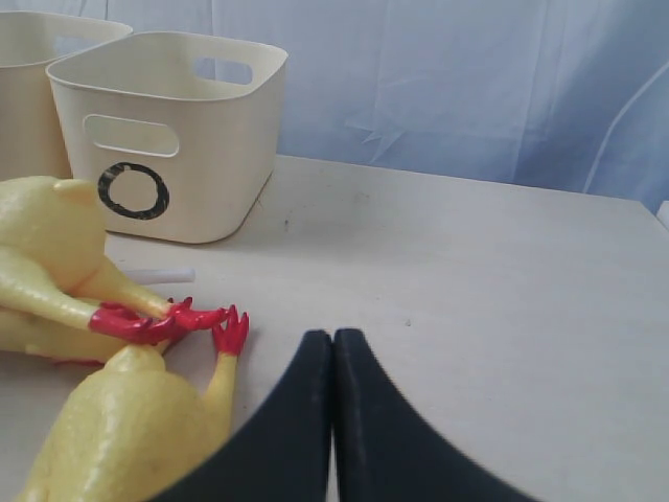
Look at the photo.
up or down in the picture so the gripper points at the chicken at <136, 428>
down
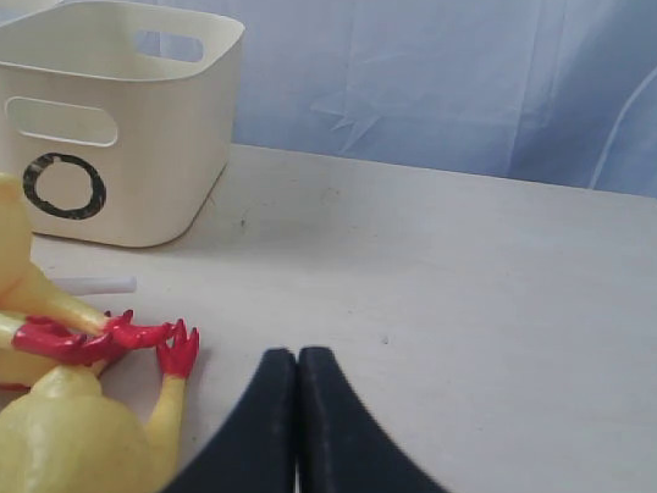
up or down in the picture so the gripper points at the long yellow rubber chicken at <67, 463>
down
